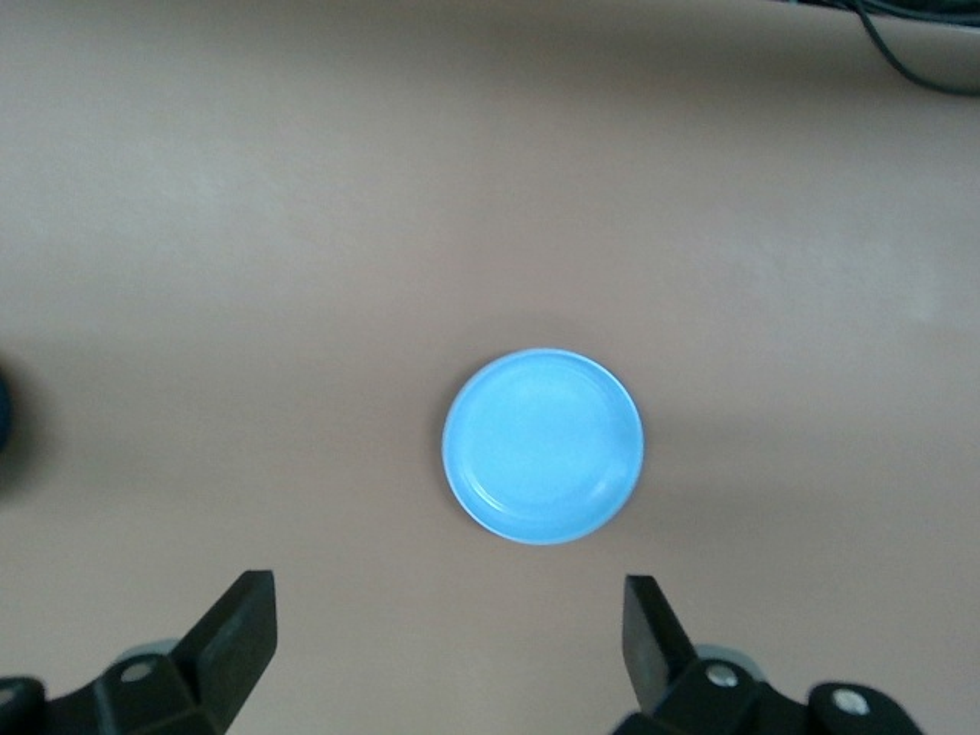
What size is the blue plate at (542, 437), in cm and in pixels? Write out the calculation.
True size ≈ 19.7 cm
Opposite edges: (443, 446), (642, 446)
Size in pixels = 642 − 443 = 199 px
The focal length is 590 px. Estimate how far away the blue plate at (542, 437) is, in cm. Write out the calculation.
Distance from the camera = focal length × true size ÷ size in pixels = 590 × 19.7 ÷ 199 = 58.4 cm
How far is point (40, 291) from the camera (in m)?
0.563
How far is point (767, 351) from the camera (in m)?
0.604
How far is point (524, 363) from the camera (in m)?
0.584
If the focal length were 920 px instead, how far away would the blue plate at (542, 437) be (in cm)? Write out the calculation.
Distance from the camera = focal length × true size ÷ size in pixels = 920 × 19.7 ÷ 199 = 91.1 cm
